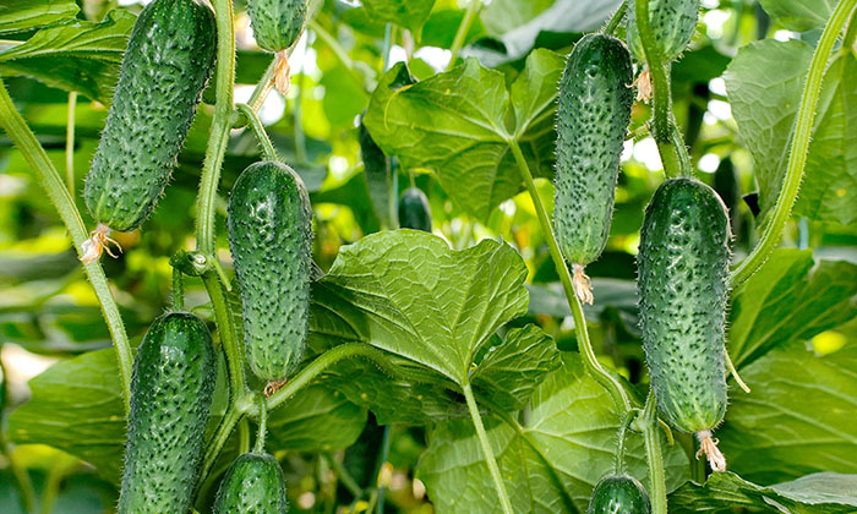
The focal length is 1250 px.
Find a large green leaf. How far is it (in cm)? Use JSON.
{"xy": [470, 126], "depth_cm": 67.5}
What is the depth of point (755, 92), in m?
0.63
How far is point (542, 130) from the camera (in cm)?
70.2
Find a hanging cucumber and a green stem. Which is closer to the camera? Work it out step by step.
Hanging cucumber: pixel (687, 306), depth ≈ 47.7 cm
Green stem: pixel (569, 288), depth ≈ 56.1 cm
Depths: 47.7 < 56.1
Closer to the camera: hanging cucumber
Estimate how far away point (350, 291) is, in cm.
55.2
